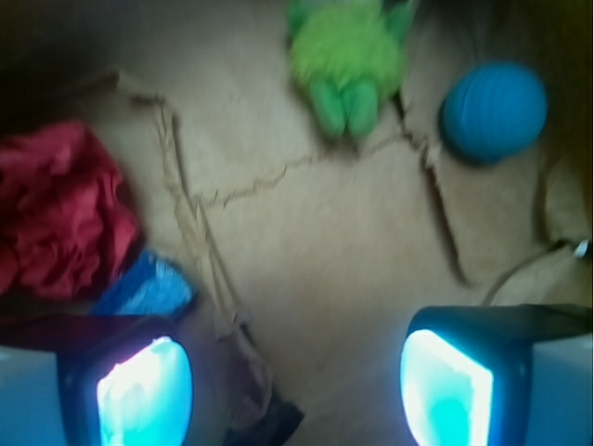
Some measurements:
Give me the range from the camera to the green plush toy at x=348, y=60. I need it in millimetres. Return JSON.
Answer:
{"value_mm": 108}
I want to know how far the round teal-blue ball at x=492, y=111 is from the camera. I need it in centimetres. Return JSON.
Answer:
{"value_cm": 11.9}
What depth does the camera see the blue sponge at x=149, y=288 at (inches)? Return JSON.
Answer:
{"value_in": 3.7}
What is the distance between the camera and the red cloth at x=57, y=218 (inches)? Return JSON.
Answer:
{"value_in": 3.3}
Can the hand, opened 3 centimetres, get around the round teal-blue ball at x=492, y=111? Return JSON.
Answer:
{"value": false}
